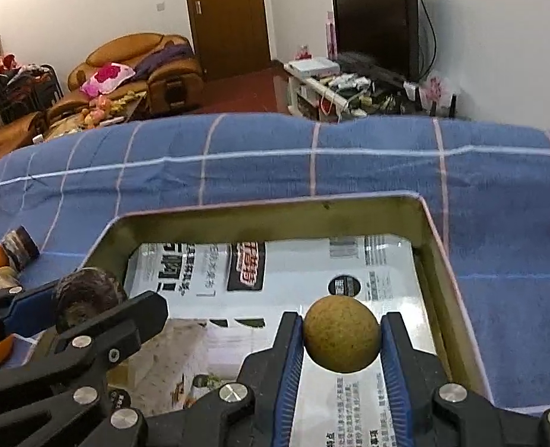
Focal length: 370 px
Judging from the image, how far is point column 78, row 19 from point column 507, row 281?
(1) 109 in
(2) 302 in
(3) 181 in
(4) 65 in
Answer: 3
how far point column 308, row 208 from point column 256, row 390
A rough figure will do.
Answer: 6 in
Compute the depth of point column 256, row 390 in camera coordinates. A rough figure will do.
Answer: 3 in
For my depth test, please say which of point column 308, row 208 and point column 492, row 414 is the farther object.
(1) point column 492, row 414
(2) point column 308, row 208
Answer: 2
